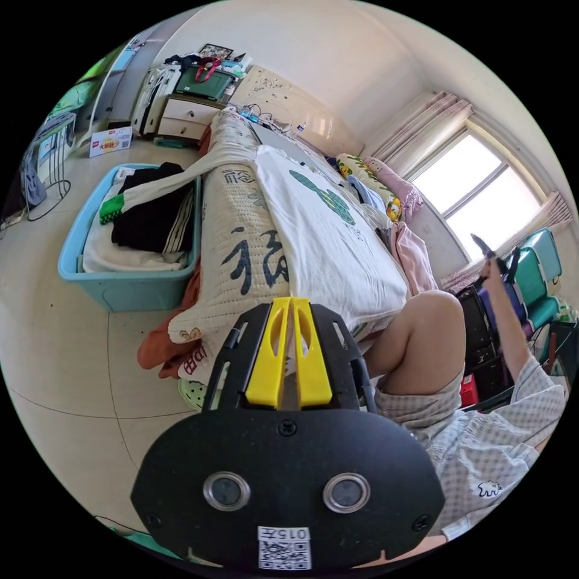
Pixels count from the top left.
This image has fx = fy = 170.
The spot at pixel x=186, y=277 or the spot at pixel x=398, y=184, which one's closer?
The spot at pixel x=186, y=277.
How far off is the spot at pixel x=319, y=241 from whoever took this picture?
265 mm.
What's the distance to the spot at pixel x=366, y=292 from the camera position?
283 mm.
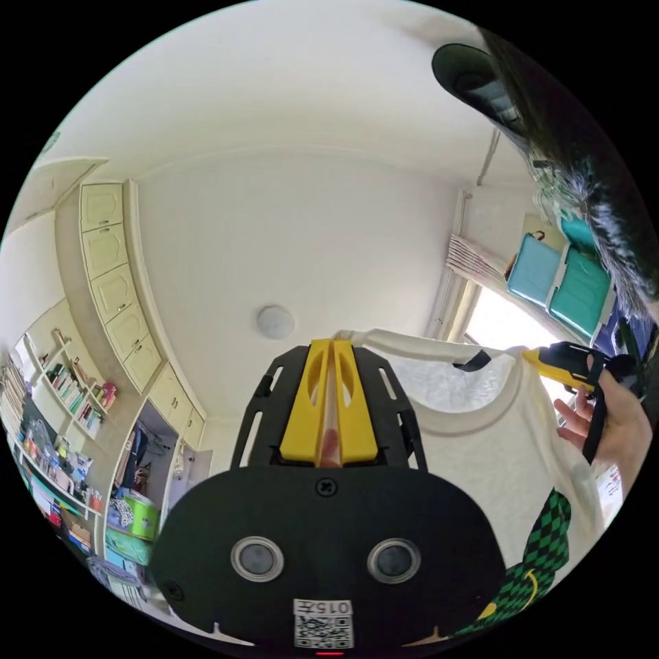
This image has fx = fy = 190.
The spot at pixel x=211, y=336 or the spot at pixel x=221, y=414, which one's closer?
The spot at pixel x=211, y=336.
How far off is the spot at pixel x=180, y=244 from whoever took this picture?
1102 mm.
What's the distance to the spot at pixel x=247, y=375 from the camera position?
2008 mm.
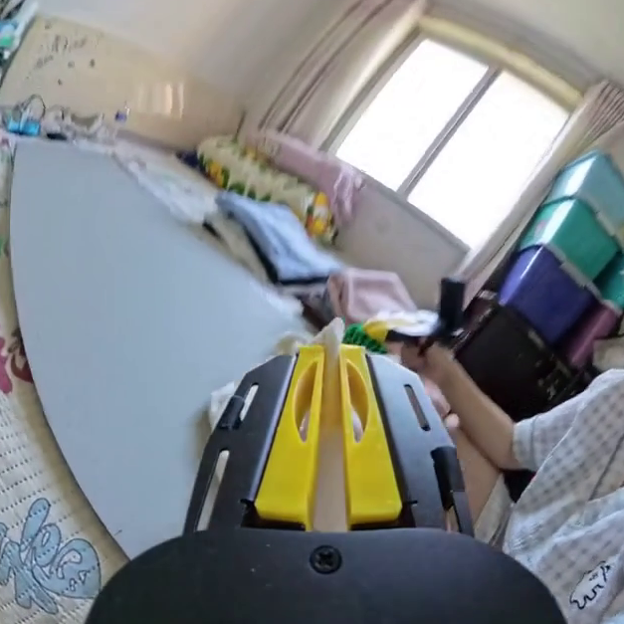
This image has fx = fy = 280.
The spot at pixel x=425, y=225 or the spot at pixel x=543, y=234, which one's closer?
The spot at pixel x=543, y=234.
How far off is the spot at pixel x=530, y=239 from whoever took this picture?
1120 mm.
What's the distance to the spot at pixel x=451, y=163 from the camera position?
1652 mm.
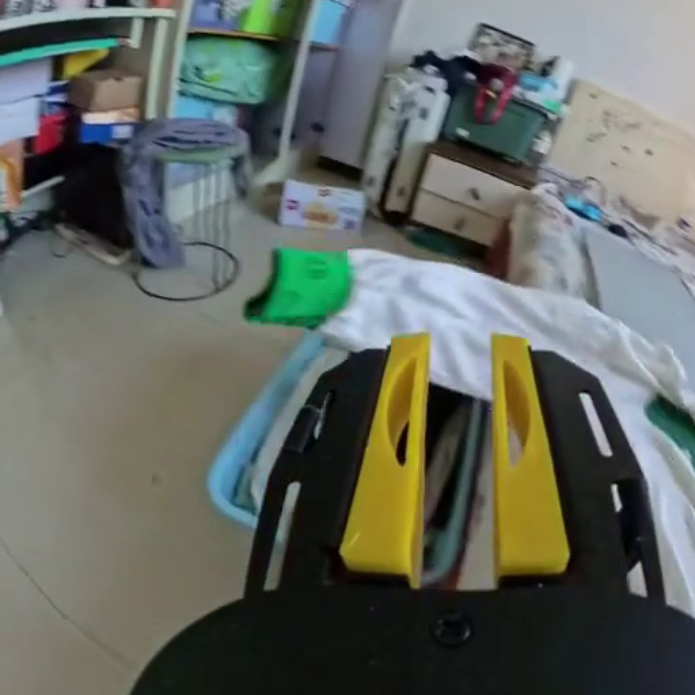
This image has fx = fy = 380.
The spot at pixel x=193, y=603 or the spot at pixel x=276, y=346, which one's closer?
The spot at pixel x=193, y=603.
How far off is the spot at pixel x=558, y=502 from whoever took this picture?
63 mm.
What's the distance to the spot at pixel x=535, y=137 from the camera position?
1459 mm.
